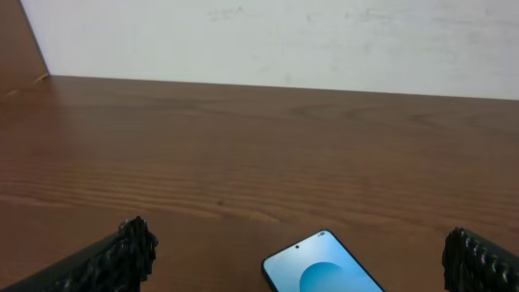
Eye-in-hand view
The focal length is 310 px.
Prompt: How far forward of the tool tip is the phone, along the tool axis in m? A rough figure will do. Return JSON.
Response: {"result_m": 0.11}

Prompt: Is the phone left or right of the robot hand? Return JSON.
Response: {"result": "right"}

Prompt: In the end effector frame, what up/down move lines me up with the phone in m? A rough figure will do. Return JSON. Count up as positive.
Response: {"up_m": -0.15}

